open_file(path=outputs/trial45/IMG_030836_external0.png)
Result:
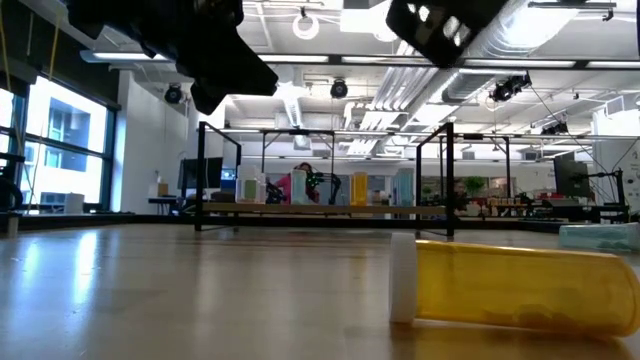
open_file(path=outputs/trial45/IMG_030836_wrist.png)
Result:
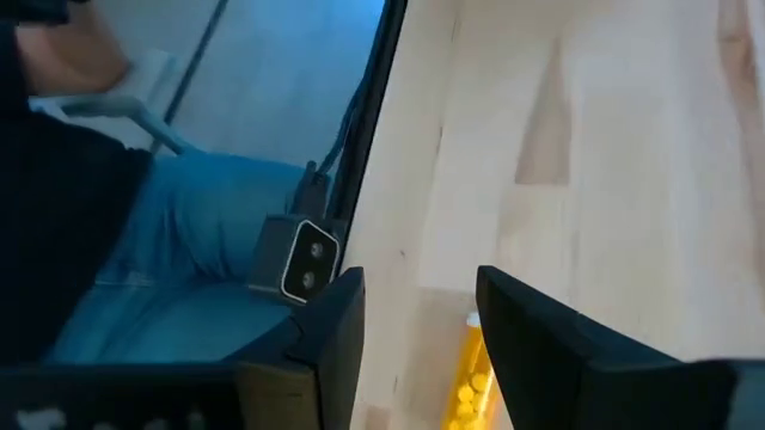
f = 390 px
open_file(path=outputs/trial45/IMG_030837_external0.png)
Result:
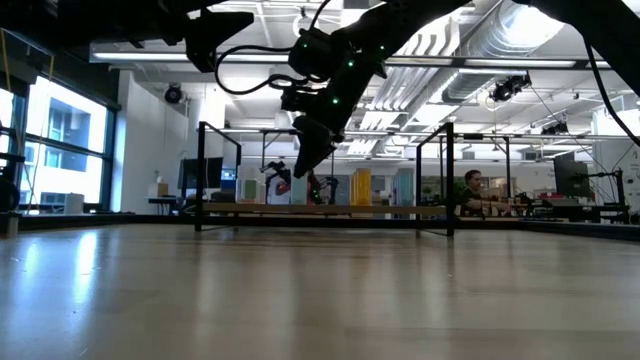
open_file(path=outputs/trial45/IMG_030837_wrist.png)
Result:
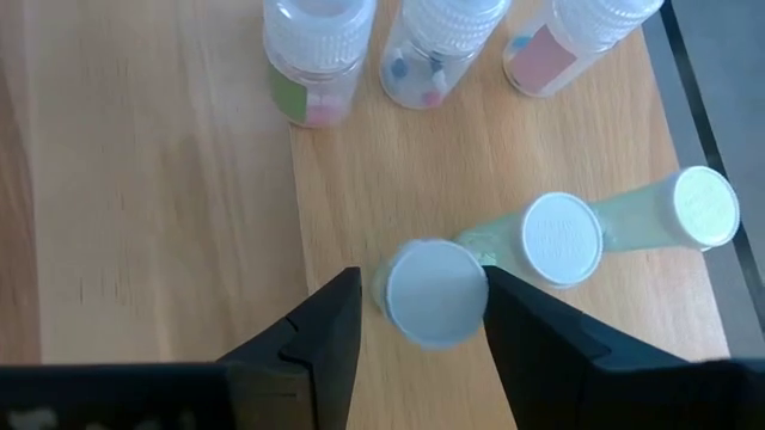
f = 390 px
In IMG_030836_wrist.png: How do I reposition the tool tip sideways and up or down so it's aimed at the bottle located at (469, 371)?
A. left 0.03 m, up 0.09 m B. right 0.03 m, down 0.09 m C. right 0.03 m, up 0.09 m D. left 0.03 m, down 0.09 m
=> B
